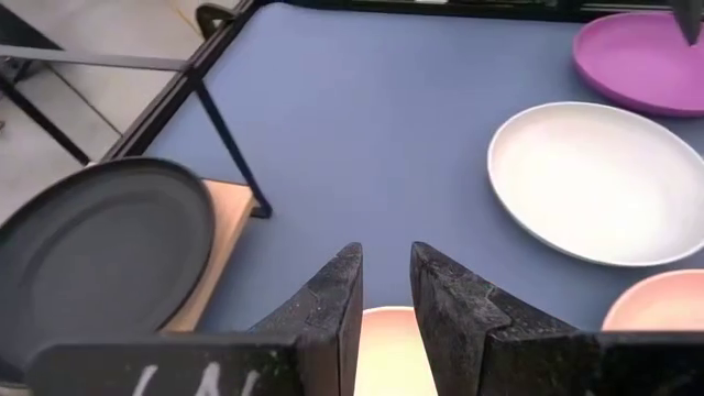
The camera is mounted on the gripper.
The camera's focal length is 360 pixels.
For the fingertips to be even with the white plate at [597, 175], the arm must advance 25 cm.
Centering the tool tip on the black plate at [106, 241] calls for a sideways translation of 23 cm to the left.
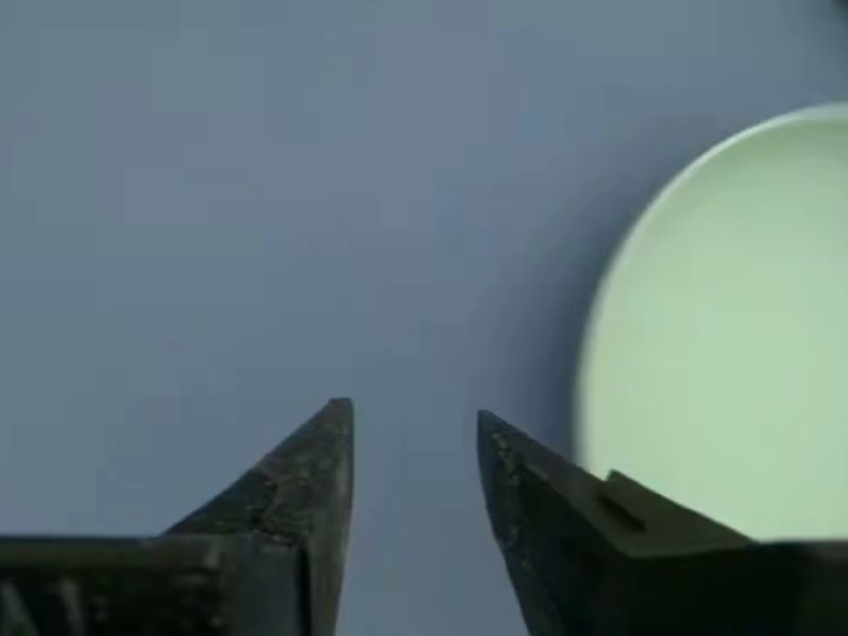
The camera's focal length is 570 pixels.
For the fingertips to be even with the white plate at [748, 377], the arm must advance 9 cm.
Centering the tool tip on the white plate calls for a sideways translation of 13 cm to the right.
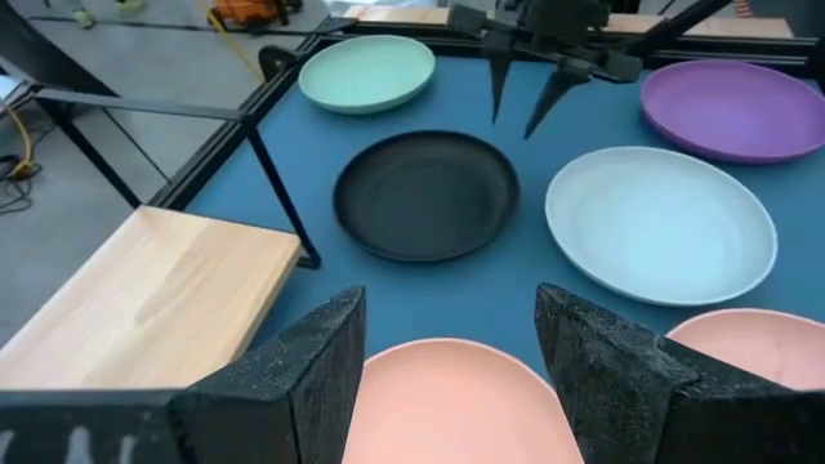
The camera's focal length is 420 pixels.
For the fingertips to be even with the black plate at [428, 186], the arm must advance 36 cm.
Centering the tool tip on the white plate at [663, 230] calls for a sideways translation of 23 cm to the right.
